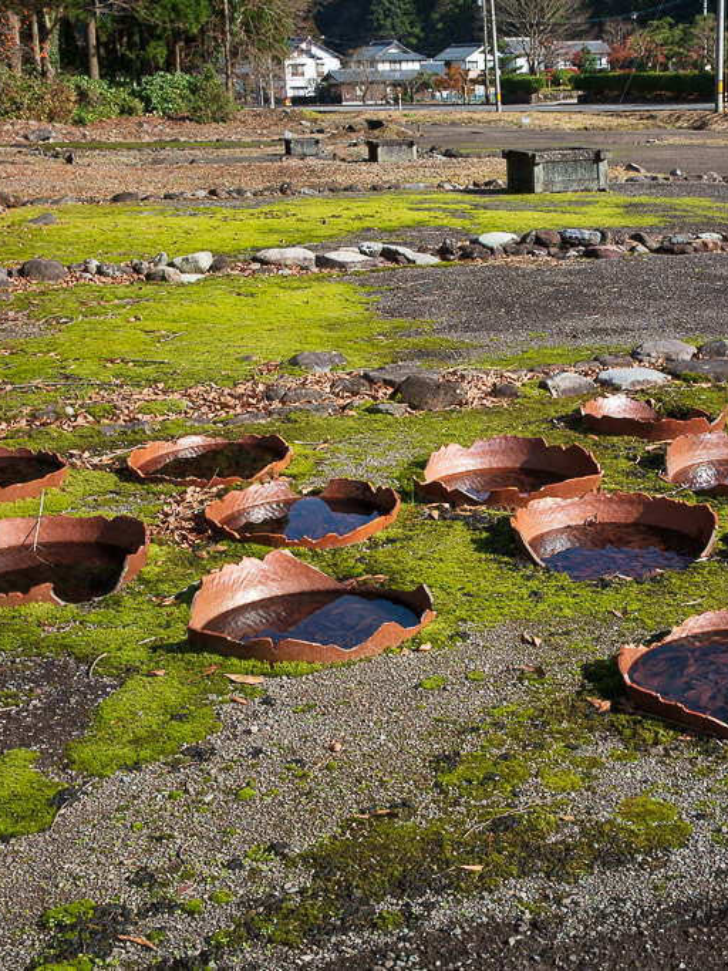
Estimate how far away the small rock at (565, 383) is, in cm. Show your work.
Endpoints: (542, 387), (592, 380)
True size: about 34.9 cm
Apparent size = sqrt((592 - 542)^2 + (387 - 380)^2) = 50 px
Focal length: about 1170 px
Depth = focal length * true size / apparent size = 1170 * 34.9 / 50 = 816.7 cm
